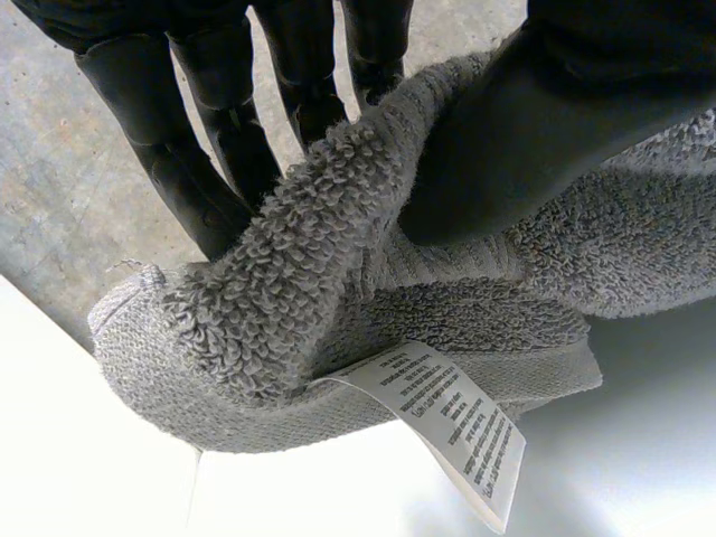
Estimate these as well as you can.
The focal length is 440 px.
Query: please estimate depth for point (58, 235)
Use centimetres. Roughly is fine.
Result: 54
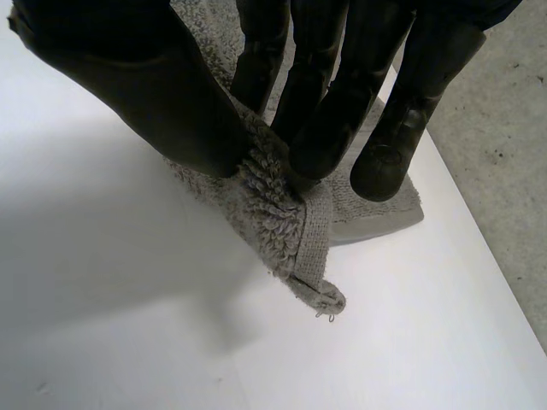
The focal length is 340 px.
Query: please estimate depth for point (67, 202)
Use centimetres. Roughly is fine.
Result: 13
